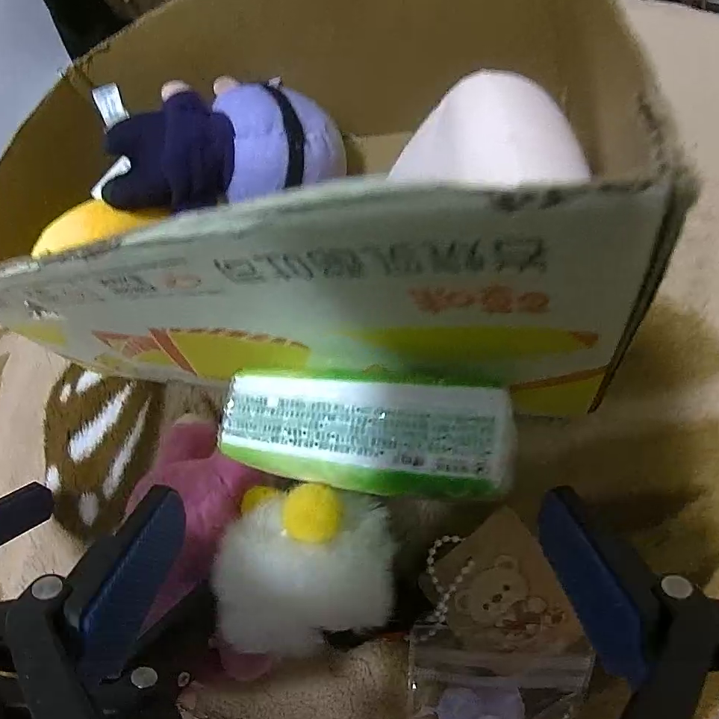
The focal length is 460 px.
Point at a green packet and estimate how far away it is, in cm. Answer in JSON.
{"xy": [386, 434], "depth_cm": 10.6}
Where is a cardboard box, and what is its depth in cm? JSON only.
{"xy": [527, 290], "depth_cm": 7.2}
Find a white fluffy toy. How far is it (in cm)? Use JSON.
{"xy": [303, 566], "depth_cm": 10.8}
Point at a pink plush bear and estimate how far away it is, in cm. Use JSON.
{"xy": [212, 485], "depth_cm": 14.3}
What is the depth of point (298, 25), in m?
0.156
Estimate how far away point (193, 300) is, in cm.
9.8
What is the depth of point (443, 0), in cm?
13.5
